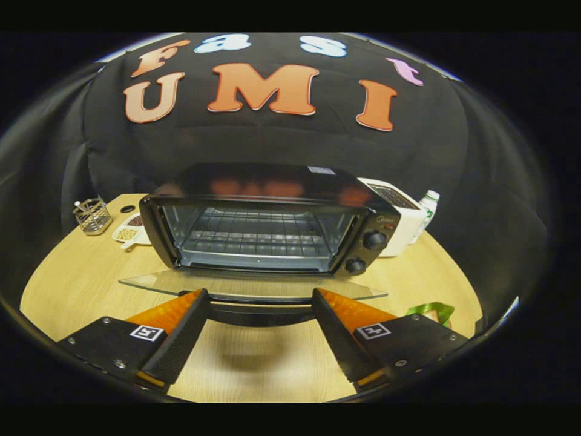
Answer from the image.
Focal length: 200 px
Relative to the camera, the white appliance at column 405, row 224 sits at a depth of 363 millimetres.
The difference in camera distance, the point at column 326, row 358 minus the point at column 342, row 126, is -410 millimetres.
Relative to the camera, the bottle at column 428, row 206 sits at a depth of 427 millimetres.
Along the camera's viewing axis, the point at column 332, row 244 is 358 millimetres out.
